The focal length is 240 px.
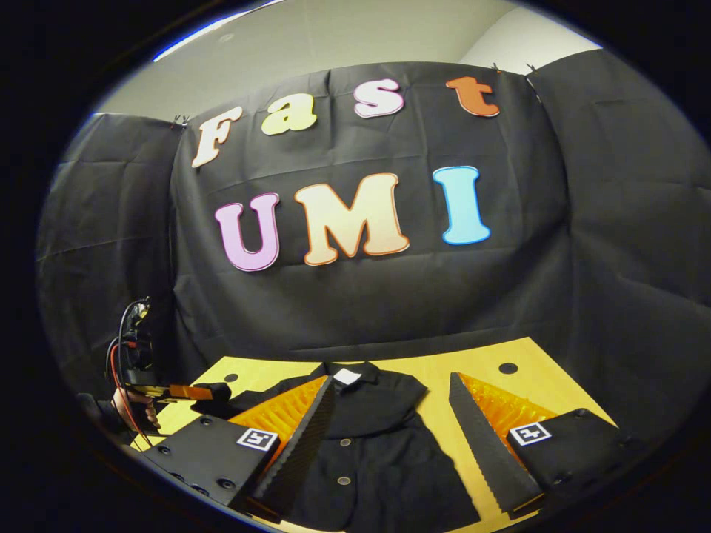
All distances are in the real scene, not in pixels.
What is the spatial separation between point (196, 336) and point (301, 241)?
735mm

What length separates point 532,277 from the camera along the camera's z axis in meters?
0.730

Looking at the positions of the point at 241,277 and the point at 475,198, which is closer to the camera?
the point at 475,198

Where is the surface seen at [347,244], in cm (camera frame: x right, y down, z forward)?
(-2.6, -8.3, 80.1)

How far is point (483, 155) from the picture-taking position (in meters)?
0.692

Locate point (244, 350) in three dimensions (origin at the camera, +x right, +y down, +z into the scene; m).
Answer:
(-0.501, 0.398, 0.930)

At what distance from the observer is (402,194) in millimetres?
764

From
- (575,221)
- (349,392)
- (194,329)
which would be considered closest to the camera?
(349,392)

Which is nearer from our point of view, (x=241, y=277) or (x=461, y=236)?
(x=461, y=236)

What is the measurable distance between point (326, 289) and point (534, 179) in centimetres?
87.9

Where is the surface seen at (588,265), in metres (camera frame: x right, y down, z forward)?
(0.852, -0.037, 0.597)

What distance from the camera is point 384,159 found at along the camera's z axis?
0.764 metres

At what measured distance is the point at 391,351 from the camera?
2.773 ft

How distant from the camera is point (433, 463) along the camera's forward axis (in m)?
0.250

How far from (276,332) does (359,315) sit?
34.2 centimetres

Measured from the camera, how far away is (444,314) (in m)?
0.798

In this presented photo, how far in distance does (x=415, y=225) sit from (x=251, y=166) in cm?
66.5

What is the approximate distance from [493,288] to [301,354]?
0.781 meters

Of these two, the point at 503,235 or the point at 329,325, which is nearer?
the point at 503,235

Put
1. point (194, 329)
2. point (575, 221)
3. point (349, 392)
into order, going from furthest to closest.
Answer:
1. point (194, 329)
2. point (575, 221)
3. point (349, 392)

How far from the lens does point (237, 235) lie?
0.847m

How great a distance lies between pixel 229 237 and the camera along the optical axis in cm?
85.2

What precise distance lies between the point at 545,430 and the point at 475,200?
2.674 ft
